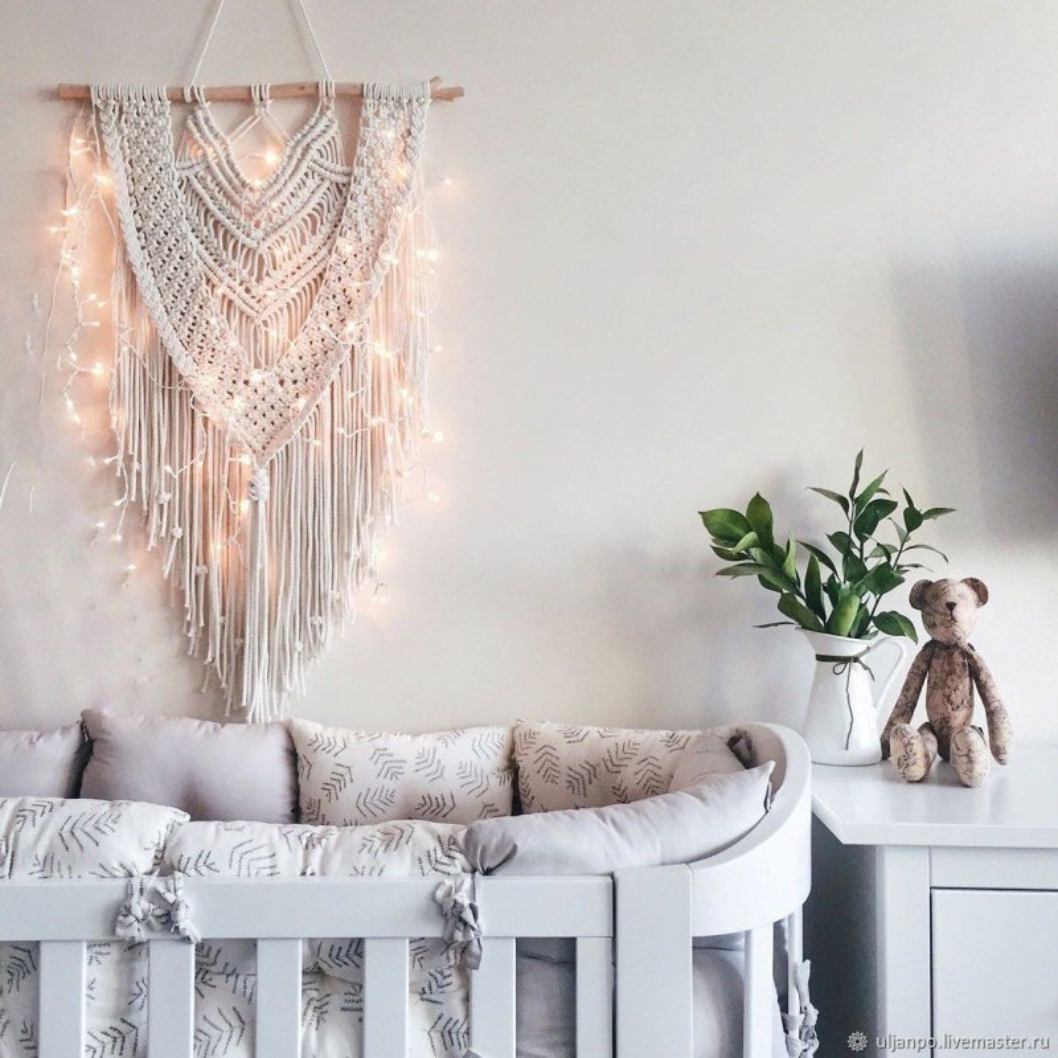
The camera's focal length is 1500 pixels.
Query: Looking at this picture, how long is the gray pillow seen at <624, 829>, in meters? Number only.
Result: 0.369
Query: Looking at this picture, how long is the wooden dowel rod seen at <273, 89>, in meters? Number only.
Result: 0.621
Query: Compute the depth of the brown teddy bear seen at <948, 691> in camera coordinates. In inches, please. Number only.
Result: 84.8
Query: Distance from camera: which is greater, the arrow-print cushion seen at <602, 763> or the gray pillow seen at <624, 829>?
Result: arrow-print cushion
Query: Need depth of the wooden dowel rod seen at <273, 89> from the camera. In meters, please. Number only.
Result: 2.296
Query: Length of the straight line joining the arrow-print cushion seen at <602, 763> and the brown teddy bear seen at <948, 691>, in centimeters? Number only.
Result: 51.0
